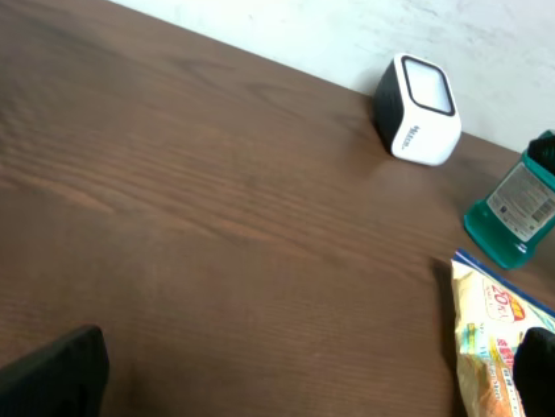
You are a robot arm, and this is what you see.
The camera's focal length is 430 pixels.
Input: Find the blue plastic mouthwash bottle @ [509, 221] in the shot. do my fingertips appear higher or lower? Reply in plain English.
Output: In the shot, the fingertips appear lower than the blue plastic mouthwash bottle @ [509, 221].
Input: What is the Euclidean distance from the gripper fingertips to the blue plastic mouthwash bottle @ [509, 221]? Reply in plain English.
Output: 38.2 cm.
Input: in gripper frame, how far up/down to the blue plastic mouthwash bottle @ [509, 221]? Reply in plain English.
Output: It's 13.1 cm down.
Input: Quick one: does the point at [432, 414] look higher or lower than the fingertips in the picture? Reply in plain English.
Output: In the picture, the point at [432, 414] appears lower than the fingertips.
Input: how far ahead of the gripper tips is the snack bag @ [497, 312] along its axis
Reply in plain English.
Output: 18.1 cm along the approach axis.
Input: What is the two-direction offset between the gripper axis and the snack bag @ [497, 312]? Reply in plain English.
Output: Shift 14.3 cm right and 14.4 cm down.
